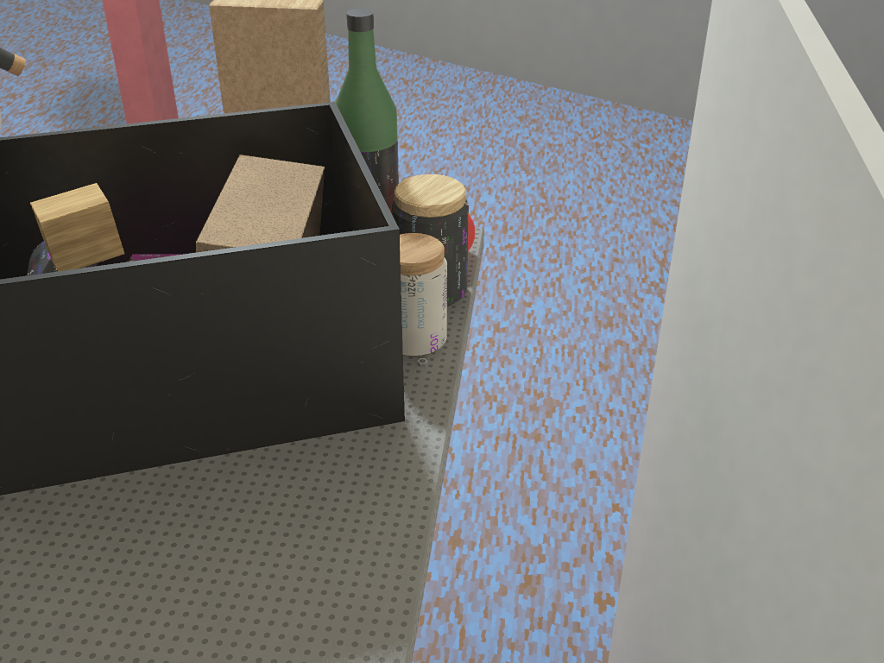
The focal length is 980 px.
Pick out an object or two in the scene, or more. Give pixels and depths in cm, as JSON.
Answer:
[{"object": "jar", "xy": [423, 293], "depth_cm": 101.8}]

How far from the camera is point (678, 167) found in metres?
3.54

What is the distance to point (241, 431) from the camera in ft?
3.06

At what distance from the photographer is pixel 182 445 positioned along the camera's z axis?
922 millimetres

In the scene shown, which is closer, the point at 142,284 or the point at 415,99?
the point at 142,284

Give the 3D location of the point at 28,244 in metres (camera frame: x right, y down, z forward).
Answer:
(-0.455, -0.096, 1.078)

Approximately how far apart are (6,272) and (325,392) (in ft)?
1.39

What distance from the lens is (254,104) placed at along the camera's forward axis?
8.285ft

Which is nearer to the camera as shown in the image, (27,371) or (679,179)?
(27,371)

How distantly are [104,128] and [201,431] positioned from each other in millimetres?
353

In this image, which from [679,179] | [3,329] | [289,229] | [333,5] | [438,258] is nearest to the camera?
[3,329]

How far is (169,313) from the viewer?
33.03 inches

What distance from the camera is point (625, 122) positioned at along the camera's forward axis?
3882mm

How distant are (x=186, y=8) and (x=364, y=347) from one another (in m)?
4.67

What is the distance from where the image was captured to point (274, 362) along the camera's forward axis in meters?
0.90

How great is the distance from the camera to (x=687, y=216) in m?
1.19

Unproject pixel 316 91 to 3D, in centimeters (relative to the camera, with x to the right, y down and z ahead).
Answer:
(-31.9, -61.0, 248.4)

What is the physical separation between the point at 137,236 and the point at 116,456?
0.30 metres
